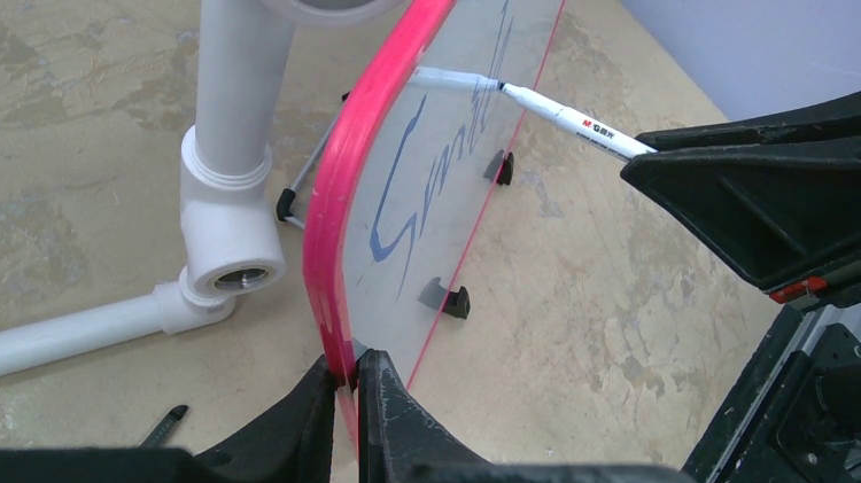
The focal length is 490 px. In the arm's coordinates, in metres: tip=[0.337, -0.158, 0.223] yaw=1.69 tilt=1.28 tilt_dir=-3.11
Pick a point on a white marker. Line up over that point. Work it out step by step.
White marker: at (615, 142)
Going straight down, the gripper lands at: (355, 360)
Offset right in the image ≈ 0.113 m
Offset up in the image ≈ 0.103 m
Image right, in the arm's axes = (cos(yaw), sin(yaw)) = (cos(1.69), sin(1.69)) = (-0.119, 0.993)
Image up, in the arm's axes = (-sin(yaw), cos(yaw)) = (-0.993, -0.119)
Move = offset right * image right + offset up * image up = 0.113 * (-0.119, 0.993) + 0.103 * (-0.993, -0.119) = (-0.116, 0.100) m
New position = tip + move = (0.337, -0.158) + (-0.116, 0.100) = (0.221, -0.058) m
Distance to move = sqrt((-0.116)^2 + 0.100^2) = 0.153 m
Lined up to begin with (within 0.02 m)? 0.153 >= 0.02, so no
